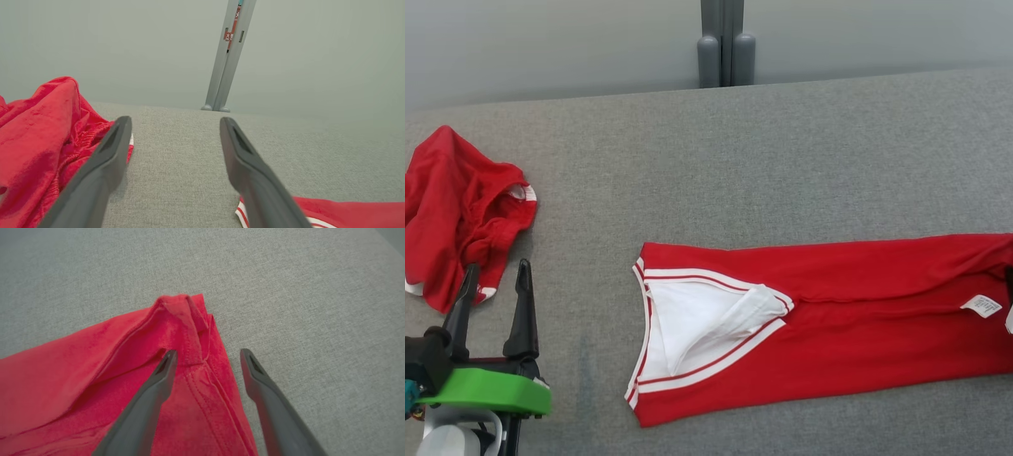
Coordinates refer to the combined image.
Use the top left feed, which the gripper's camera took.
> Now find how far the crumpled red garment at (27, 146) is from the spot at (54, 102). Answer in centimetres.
5.1 cm
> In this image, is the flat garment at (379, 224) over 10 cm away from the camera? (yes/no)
Yes
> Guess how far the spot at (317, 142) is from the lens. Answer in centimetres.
43.5 cm
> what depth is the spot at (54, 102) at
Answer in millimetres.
193 mm
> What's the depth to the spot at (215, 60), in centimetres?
72.2 cm
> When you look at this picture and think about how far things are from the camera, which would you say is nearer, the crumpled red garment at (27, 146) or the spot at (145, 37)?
The crumpled red garment at (27, 146)
